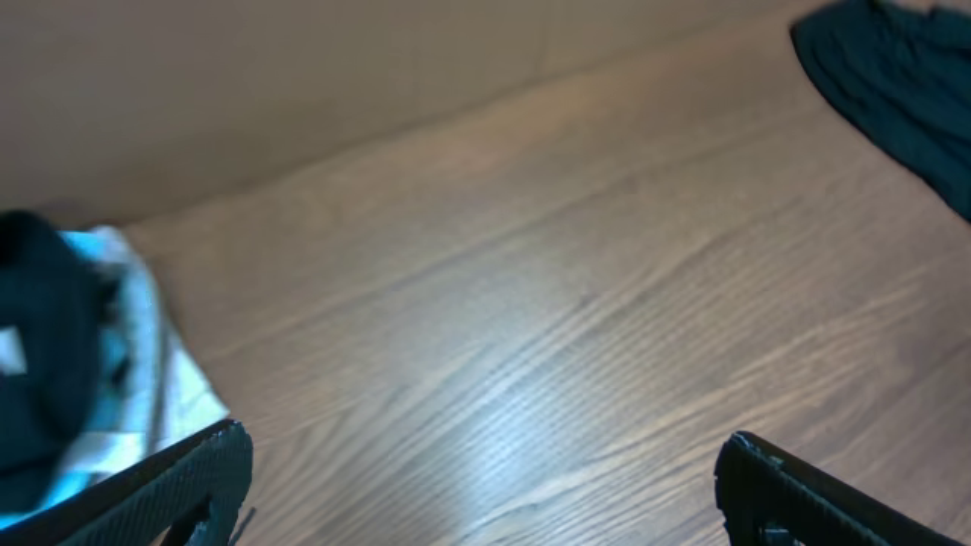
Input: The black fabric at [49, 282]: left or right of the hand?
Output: left
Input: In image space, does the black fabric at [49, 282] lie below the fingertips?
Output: no
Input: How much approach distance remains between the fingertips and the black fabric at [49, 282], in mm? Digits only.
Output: 200
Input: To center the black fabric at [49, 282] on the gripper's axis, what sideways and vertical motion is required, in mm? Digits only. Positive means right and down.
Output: (-274, 67)
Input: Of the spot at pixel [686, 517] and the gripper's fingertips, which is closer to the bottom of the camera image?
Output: the spot at pixel [686, 517]
